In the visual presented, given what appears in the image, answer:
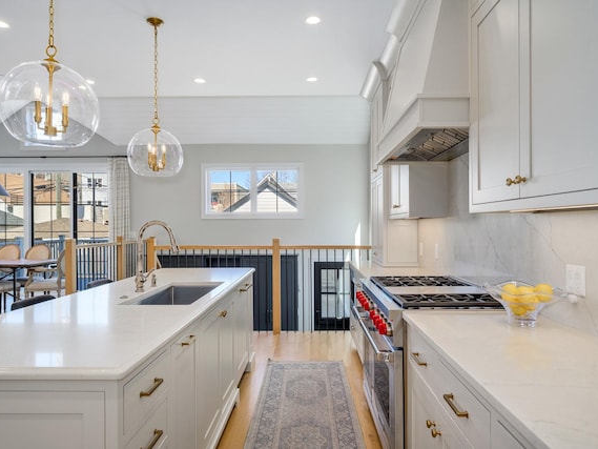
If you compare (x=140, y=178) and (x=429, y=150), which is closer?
(x=429, y=150)

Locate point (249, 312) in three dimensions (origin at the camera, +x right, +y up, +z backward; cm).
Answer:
(-45, -81, -351)

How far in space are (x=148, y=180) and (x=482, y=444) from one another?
6559 mm

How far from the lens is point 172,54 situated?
11.3ft

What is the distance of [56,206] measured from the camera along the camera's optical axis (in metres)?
6.93

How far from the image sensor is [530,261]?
1.87 meters

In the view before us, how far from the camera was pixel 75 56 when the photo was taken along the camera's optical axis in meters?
3.52

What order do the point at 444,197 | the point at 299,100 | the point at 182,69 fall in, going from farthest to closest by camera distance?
the point at 299,100, the point at 182,69, the point at 444,197

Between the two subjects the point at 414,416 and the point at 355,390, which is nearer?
the point at 414,416

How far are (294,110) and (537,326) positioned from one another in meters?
4.95

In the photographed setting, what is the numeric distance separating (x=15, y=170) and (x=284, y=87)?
18.5 feet

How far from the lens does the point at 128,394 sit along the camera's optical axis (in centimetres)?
114

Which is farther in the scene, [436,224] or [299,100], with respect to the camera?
[299,100]

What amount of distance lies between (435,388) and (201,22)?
2.87m

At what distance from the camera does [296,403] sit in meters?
2.92

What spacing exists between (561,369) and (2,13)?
3.91 meters

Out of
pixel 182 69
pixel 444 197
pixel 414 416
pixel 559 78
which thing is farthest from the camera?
pixel 182 69

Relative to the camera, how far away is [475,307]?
1829 millimetres

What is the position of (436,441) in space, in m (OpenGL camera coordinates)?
(0.49, -0.77, -1.38)

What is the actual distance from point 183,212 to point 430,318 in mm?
5574

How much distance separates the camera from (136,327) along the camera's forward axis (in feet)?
5.07

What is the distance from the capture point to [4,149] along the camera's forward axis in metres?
6.85

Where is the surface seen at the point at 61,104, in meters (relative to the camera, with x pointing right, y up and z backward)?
(-1.18, 0.60, -1.89)
